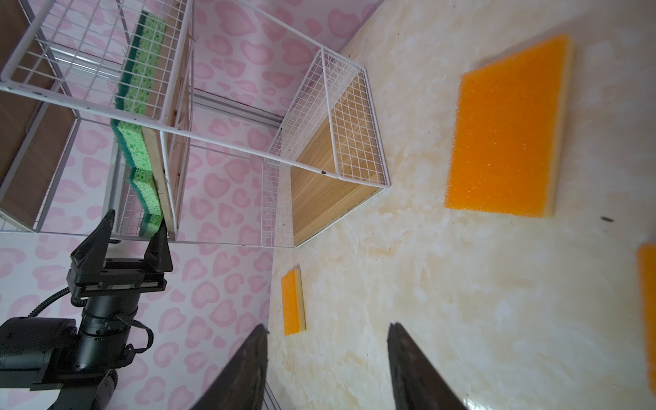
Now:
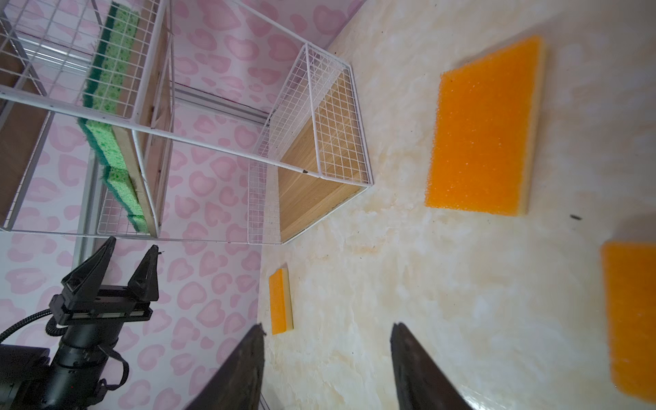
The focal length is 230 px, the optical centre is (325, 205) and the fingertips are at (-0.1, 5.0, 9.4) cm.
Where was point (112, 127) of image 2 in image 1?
[142, 128]
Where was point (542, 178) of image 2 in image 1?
[570, 178]
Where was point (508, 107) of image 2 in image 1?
[533, 107]
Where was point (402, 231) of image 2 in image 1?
[420, 233]
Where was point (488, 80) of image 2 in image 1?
[511, 80]
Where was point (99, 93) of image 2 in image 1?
[130, 97]
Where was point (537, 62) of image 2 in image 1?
[564, 60]
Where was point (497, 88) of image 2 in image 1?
[522, 88]
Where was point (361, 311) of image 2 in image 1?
[376, 313]
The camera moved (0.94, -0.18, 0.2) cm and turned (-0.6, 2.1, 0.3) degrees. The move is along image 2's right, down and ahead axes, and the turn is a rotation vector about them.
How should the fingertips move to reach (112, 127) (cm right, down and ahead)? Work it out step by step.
Same point in image 1: (142, 128)
Lens distortion: small
With the camera's turn undone = (142, 128) rotated by (0.6, -2.1, -0.3) degrees = (127, 124)
Disparity in x = 127 - 112 = 15 px
Pixels from centre = 127 - 325 = -198 px
Depth = (focal length * move right - pixels from centre * move ahead) / disparity = (230 * 0.94 - (-198) * 0.2) / 15 = (216.2 - (-39.6)) / 15 = 255.8 / 15 = 17.1 cm
Right of the camera ≈ -15.9 cm
Down from the camera ≈ -5.5 cm
Offset = (right, down, depth) - fingertips = (-15.9, -5.5, 17.1) - (-0.1, 5.0, 9.4) = (-15.8, -10.5, 7.7) cm
Between the fingers? no
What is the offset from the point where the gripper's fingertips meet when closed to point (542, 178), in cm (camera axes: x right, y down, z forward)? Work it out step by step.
Same point in image 1: (570, 178)
Lens distortion: small
With the camera's turn undone = (570, 178) rotated by (0.6, -2.1, -0.3) degrees = (553, 175)
Disparity in x = 553 - 542 = 11 px
Pixels from centre = 553 - 325 = 228 px
Depth = (focal length * move right - pixels from centre * move ahead) / disparity = (230 * 0.94 - 228 * 0.2) / 11 = (216.2 - 45.6) / 11 = 170.6 / 11 = 15.5 cm
Right of the camera = (x - centre x) * depth / focal length = (542 - 325) * 15.5 / 230 = 14.6 cm
Down from the camera = (y - centre y) * depth / focal length = (178 - 205) * 15.5 / 230 = -1.8 cm
Offset = (right, down, depth) - fingertips = (14.6, -1.8, 15.5) - (-0.1, 5.0, 9.4) = (14.7, -6.8, 6.1) cm
Between the fingers? no
